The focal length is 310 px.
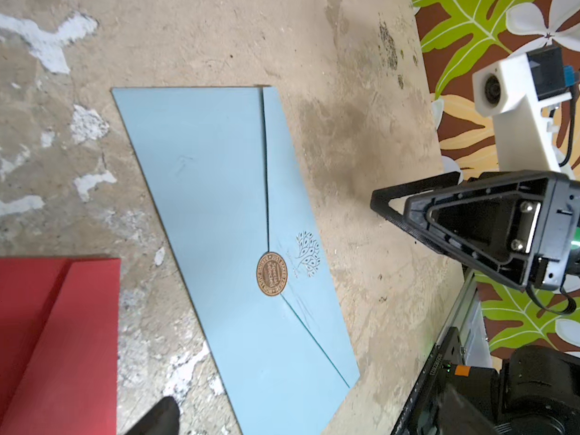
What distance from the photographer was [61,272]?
0.403 ft

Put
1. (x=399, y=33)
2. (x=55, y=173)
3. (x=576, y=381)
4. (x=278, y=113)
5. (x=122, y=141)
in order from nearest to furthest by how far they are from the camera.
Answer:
(x=55, y=173) < (x=122, y=141) < (x=278, y=113) < (x=576, y=381) < (x=399, y=33)

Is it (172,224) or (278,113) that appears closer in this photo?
(172,224)

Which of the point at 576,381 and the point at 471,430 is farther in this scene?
the point at 576,381

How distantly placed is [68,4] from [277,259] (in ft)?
0.50

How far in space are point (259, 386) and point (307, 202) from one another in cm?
12.1

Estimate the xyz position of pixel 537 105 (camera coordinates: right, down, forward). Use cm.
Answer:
(16.4, -6.9, 19.9)

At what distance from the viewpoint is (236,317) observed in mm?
177

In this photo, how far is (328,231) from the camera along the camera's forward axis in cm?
25.5

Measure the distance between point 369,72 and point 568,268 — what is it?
265 mm

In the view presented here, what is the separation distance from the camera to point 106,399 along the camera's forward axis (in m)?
0.12

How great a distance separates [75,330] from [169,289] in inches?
1.56

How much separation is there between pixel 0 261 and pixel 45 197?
0.99 inches

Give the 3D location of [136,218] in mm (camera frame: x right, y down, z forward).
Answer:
(-68, 1, 148)

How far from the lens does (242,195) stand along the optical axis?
0.634ft

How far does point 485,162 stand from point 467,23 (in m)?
0.23

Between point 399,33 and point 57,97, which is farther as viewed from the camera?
point 399,33

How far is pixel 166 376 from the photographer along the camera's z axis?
0.15 meters

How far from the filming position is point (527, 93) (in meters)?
0.20

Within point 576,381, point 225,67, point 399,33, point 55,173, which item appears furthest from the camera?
point 399,33

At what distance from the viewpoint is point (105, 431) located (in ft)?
0.41

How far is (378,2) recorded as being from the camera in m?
0.41

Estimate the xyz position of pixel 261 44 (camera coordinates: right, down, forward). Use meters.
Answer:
(-0.018, -0.112, 0.227)
